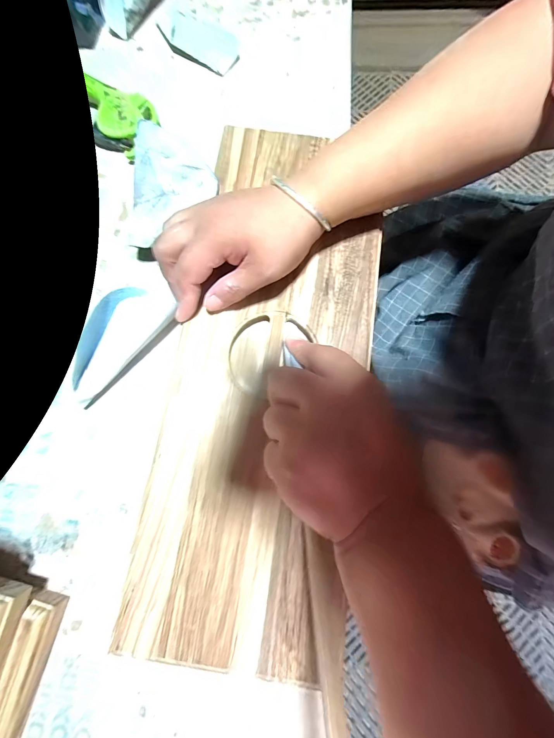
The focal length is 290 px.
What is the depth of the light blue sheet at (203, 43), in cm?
31.1
